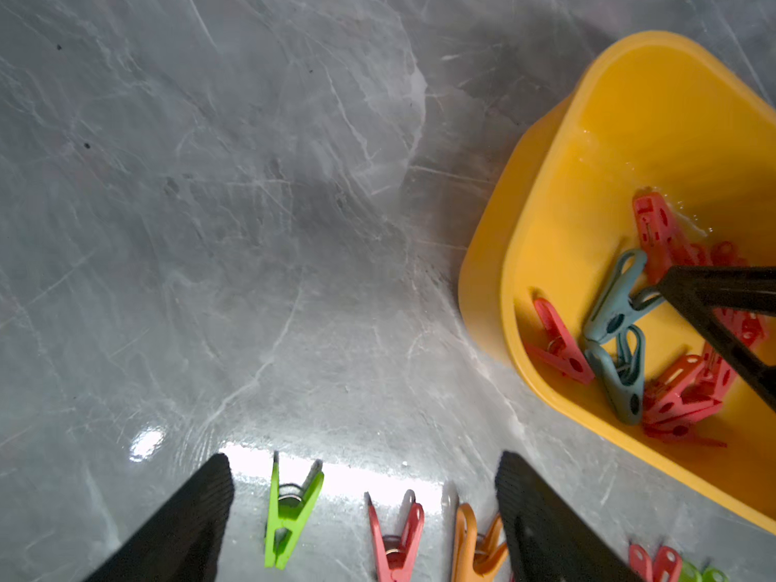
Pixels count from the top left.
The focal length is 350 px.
**Question:** In this photo, with respect to the grey-blue clothespin at 619,308, does the green clothespin at 290,508 appear left or right?
**Answer:** left

**Question:** In the camera image, which side of the gripper is the red clothespin at 564,356 on: left or right?
**Answer:** right

**Question:** To head to the green clothespin at 290,508, should the grey-blue clothespin at 619,308 move down or up in the image?
**Answer:** down

**Question:** Say whether the green clothespin at 290,508 appears up or down from the red clothespin at 564,356 in the image.
**Answer:** down

**Question:** Determine whether a 6 cm forward translation of the gripper moves the fingertips beyond the point level with the grey-blue clothespin at 619,308. (Y/N)
**Answer:** N.

